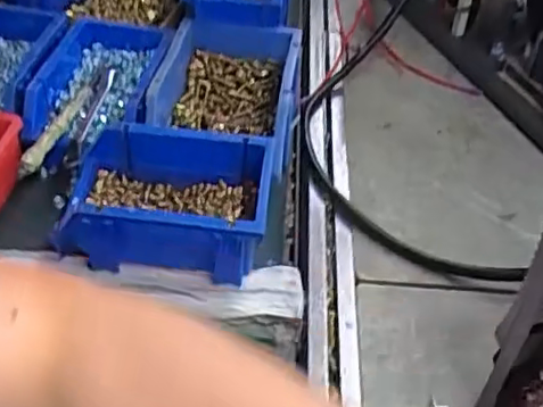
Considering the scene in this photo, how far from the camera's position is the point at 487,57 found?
87.0 centimetres

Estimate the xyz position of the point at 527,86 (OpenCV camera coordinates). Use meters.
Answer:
(0.291, -0.132, 0.797)

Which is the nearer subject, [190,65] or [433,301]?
[433,301]

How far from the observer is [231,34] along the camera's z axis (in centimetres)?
69.9

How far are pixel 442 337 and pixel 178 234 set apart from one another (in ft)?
0.738

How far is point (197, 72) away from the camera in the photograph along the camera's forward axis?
698 millimetres

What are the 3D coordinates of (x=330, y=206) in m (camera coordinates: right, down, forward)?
(0.056, 0.003, 0.663)

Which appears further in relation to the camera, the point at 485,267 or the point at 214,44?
the point at 214,44

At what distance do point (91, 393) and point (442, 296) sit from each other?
0.376 m

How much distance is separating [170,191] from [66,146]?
10.1 centimetres

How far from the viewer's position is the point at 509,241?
2.032ft

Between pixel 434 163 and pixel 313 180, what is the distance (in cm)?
12.7

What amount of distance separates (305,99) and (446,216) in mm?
212

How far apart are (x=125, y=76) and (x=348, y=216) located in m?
0.257

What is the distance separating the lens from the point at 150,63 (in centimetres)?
69.6

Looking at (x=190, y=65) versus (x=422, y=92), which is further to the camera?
(x=422, y=92)

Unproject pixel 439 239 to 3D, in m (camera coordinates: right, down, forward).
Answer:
(0.150, 0.032, 0.625)

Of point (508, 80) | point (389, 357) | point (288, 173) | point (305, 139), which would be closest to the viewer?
point (389, 357)

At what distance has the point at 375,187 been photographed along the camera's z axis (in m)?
0.668

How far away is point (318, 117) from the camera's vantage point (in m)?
0.762

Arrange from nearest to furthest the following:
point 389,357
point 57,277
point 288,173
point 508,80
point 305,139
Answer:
point 57,277, point 389,357, point 288,173, point 305,139, point 508,80

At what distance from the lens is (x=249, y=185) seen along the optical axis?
0.579m

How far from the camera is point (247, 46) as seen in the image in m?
0.700
